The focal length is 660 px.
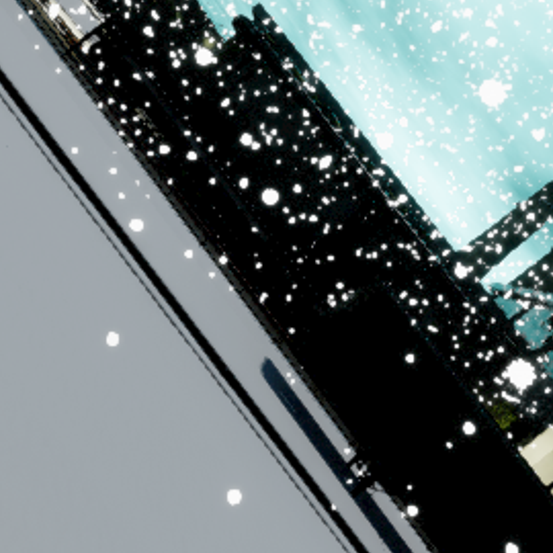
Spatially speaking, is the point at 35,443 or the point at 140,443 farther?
the point at 140,443

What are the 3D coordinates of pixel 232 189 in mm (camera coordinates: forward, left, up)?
(27787, 1833, 3902)

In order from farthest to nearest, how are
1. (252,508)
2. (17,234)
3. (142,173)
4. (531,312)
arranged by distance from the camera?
(531,312) > (142,173) > (252,508) > (17,234)

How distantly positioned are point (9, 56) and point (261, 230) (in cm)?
1475

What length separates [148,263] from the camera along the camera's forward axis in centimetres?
1321

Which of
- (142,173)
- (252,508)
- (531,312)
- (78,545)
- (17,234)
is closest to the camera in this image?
(78,545)

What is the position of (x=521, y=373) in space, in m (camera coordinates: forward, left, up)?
(2.57, -0.95, -0.35)

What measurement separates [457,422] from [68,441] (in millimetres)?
11333

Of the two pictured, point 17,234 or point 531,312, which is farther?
point 531,312

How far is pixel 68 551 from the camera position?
5536 millimetres

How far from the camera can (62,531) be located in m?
5.62

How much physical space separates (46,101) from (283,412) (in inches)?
349

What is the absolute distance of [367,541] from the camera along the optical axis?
14436 millimetres

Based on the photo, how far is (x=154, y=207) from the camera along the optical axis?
18344 mm

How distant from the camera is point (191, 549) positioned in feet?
24.6

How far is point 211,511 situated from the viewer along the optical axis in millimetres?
8735

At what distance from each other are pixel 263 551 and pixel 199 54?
6563 millimetres

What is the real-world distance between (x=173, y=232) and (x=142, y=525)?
1215 centimetres

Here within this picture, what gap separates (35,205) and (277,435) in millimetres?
6553

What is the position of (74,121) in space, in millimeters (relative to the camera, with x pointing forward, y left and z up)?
(16118, 4997, 3952)

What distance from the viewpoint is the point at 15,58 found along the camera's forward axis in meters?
14.7

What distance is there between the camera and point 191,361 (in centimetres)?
1242

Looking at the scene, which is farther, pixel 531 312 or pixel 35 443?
pixel 531 312
